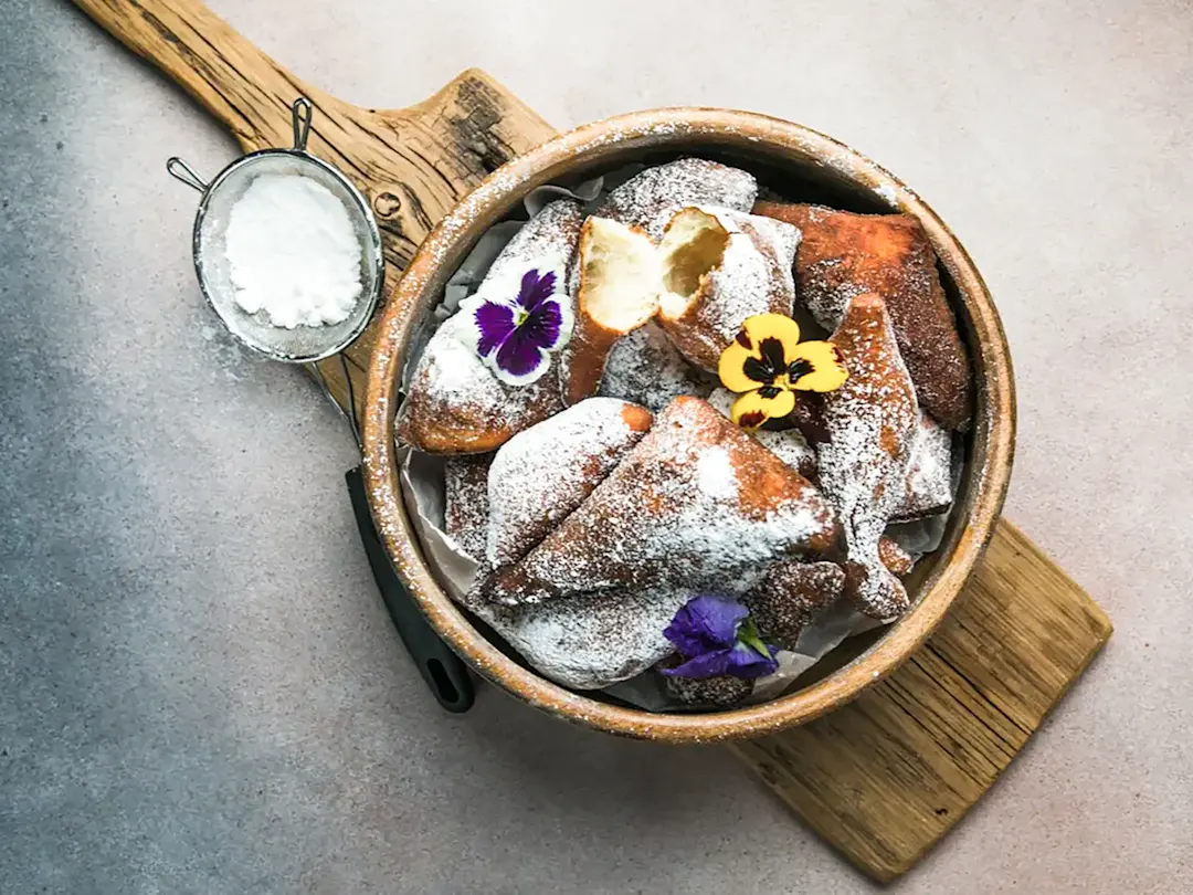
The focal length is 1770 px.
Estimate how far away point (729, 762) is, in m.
0.77
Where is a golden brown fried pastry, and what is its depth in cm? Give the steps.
Position in the image: (679, 516)
Opposite edges: (482, 587), (804, 480)
Size in pixels = √((804 − 482)² + (587 − 480)²) = 339 px
True size ≈ 11.5 cm
Distance from the camera = focal length × true size / size in pixels = 1770 × 11.5 / 339 = 60.0 cm
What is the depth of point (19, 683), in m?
0.78
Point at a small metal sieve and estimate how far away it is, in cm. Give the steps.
Position in the image: (219, 262)
Opposite edges: (250, 154), (316, 359)
Size in pixels = √((316 − 250)² + (359 − 154)²) = 215 px
True size ≈ 8.7 cm
Distance from the camera = focal length × true size / size in pixels = 1770 × 8.7 / 215 = 71.6 cm
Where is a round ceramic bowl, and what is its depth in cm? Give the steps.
Position in the image: (793, 180)
Opposite edges: (503, 170), (912, 648)
Size in pixels = √((912 − 503)² + (648 − 170)²) = 629 px
True size ≈ 23.0 cm
Distance from the camera = focal length × true size / size in pixels = 1770 × 23.0 / 629 = 64.7 cm
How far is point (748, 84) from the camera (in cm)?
78.3
